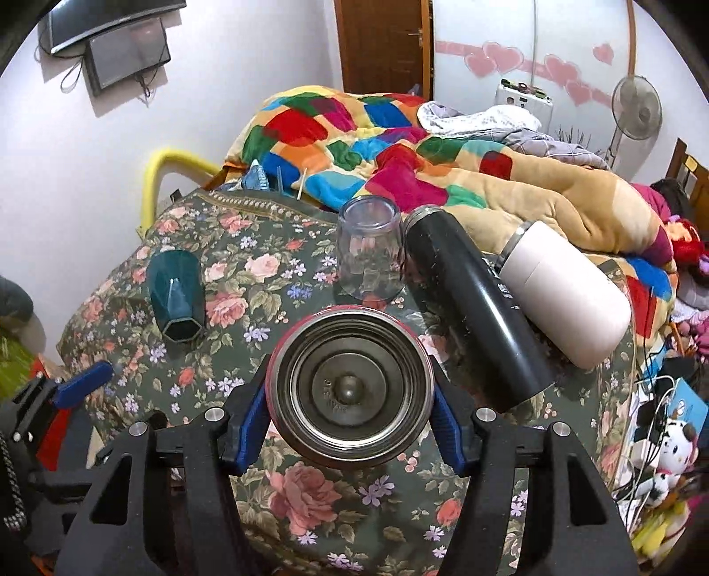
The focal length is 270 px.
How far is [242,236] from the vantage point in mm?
368

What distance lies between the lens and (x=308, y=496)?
0.171 m

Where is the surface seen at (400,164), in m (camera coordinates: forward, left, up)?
(0.540, -0.119, 0.279)

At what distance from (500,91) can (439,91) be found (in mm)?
531

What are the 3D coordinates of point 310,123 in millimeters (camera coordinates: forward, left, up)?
(643, 96, 462)

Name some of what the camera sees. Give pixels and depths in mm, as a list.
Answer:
- red steel cup (350,390): 90 mm
- black flask (473,306): 194 mm
- white flask (566,297): 171 mm

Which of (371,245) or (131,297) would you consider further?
(131,297)

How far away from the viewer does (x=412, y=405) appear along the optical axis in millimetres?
86

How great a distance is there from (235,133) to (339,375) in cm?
179.3

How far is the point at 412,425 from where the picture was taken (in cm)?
8.3

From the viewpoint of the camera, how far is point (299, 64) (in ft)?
5.408

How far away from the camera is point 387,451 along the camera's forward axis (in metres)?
0.080

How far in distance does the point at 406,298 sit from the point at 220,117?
5.301ft

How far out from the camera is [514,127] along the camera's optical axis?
58.8cm

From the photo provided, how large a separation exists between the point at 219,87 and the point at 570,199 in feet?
5.609

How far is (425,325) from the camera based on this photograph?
0.817 feet

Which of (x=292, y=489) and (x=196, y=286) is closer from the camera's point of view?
(x=292, y=489)

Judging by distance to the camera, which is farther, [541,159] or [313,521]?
[541,159]
